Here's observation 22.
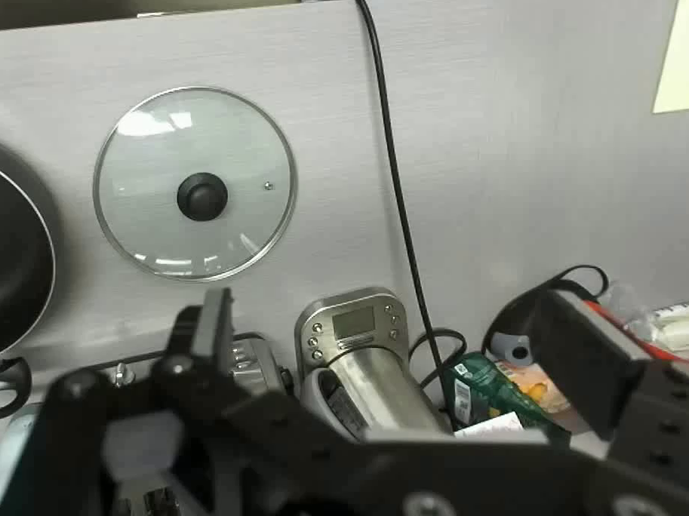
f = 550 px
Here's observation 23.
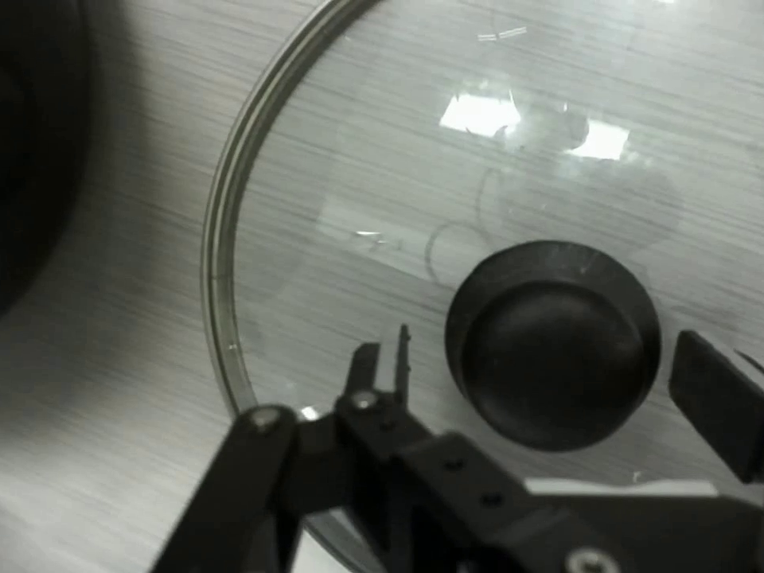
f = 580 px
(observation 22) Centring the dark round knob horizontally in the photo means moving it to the right.
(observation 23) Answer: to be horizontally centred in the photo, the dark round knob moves left.
